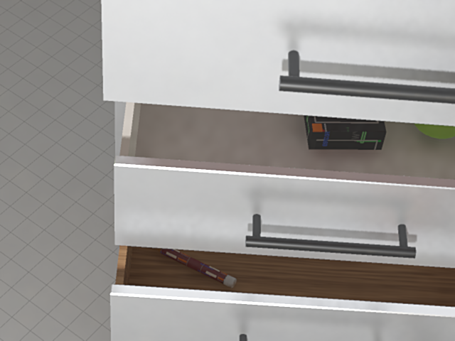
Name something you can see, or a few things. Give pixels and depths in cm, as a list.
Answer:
- marker [198, 266]: 119.7 cm

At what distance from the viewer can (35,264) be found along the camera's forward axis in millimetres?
1214

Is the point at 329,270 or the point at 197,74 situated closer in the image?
the point at 197,74

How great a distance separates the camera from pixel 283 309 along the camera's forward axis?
104.5 centimetres

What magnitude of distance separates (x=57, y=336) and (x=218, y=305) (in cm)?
21.5

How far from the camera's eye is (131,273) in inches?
47.10

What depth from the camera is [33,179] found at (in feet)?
4.247

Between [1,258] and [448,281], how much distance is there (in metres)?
0.514

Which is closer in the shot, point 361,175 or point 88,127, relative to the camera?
point 361,175

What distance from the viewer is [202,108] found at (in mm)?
1178

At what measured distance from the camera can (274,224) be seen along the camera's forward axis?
3.340ft

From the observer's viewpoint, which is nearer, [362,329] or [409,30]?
[409,30]

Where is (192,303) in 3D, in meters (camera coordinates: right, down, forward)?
(-0.035, 0.131, 1.042)

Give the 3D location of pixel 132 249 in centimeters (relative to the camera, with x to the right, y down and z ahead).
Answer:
(-10.9, 9.1, 121.8)

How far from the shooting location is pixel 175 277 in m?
1.198

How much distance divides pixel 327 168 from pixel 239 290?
17.6 centimetres

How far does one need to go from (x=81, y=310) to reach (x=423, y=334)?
37.6cm

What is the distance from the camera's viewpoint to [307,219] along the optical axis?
1.011 m
